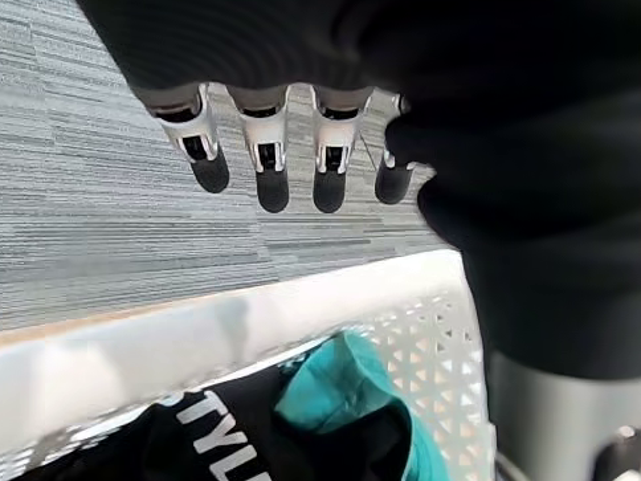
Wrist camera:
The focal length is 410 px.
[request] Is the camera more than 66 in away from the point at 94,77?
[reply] No.
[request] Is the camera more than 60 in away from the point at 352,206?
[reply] No.
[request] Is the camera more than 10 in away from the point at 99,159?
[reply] Yes.
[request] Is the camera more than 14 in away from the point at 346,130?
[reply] No.
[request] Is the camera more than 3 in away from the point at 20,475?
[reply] Yes.
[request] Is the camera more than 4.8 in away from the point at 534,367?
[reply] No.
